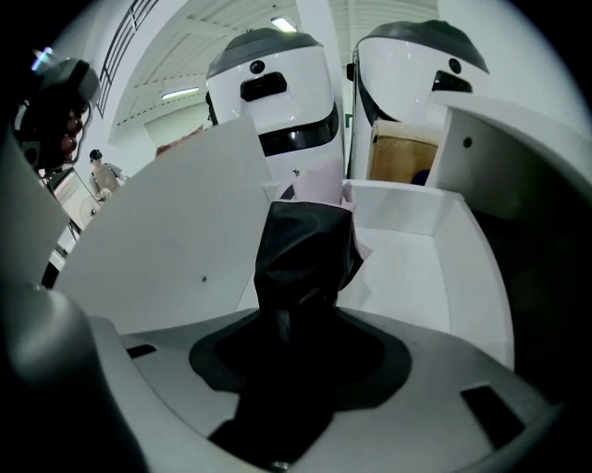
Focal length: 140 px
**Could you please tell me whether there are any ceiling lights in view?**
Yes, there are lights on the ceiling.

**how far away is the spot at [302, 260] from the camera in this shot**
~8.6 cm

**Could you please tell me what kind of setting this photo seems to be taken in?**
An indoor space with white walls

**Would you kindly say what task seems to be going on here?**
Handling a dark item at an open container

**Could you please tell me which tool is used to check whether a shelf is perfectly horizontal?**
A spirit level

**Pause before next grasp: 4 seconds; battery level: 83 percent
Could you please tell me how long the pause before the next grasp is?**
4 seconds

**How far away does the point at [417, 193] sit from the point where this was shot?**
~16.1 cm

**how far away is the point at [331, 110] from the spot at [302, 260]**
~66.3 cm

